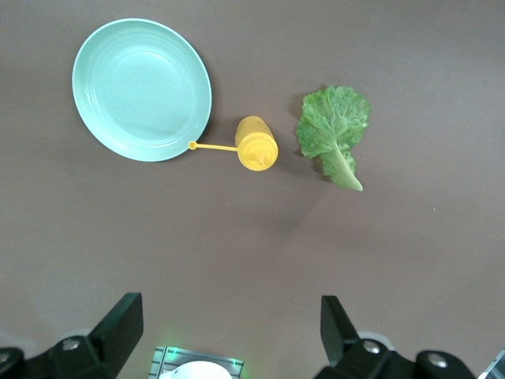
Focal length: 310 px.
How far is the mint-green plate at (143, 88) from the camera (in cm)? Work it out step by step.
Actual span ≈ 19.8 cm
Edges: (93, 135), (189, 44)
Span in the image = √((189 - 93)² + (135 - 44)²) = 132 px
Depth = focal length · actual span / span in the image = 310 · 19.8 / 132 = 46.5 cm
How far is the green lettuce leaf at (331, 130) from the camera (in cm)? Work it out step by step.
Actual span ≈ 14.4 cm
Edges: (327, 177), (336, 86)
Span in the image = √((336 - 327)² + (177 - 86)²) = 91 px
Depth = focal length · actual span / span in the image = 310 · 14.4 / 91 = 49.1 cm
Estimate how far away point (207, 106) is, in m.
0.451
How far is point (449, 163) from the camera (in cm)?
52.9
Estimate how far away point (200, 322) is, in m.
0.636
